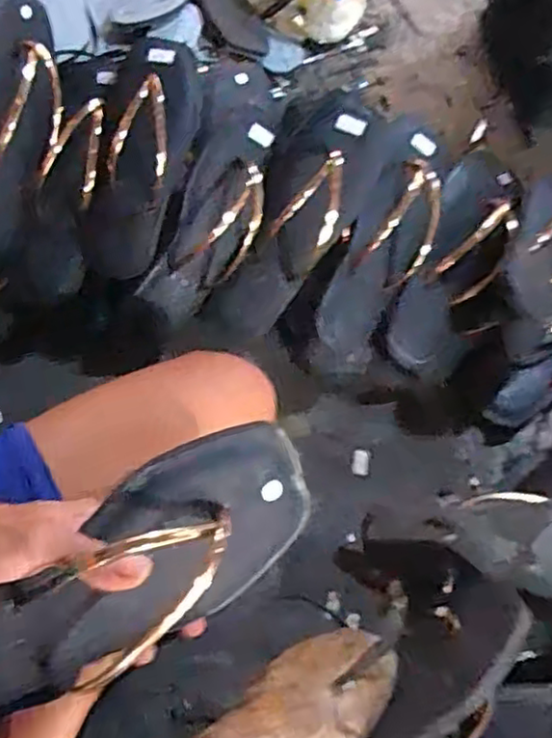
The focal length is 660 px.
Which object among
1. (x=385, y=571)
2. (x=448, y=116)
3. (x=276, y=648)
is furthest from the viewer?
(x=448, y=116)

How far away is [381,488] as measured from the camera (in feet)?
2.29

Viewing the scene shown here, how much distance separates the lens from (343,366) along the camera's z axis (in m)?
0.70

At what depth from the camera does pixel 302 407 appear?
27.95 inches

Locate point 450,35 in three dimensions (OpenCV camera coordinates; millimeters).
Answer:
(267, -524, 1037)

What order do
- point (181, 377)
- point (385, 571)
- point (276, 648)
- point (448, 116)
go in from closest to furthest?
1. point (181, 377)
2. point (276, 648)
3. point (385, 571)
4. point (448, 116)

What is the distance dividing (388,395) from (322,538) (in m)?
0.17

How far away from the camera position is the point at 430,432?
738 millimetres

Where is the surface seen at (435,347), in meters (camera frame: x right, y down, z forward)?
(0.162, -0.028, 0.741)

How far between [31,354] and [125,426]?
19.6 cm

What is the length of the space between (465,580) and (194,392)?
0.29 m

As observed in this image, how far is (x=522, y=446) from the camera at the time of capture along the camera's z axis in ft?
2.48

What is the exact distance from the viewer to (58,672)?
0.39 meters

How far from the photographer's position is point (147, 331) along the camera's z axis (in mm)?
648

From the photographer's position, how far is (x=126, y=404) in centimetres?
51.8

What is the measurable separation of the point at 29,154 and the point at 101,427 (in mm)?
277

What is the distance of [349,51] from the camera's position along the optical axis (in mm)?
983

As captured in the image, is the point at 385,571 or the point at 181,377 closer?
the point at 181,377

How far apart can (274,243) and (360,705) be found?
0.38 meters

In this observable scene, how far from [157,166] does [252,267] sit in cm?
13.3

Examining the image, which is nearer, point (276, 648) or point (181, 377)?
point (181, 377)

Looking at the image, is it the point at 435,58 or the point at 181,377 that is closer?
the point at 181,377

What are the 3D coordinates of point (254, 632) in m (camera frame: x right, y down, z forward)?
(-0.024, 0.218, 0.603)
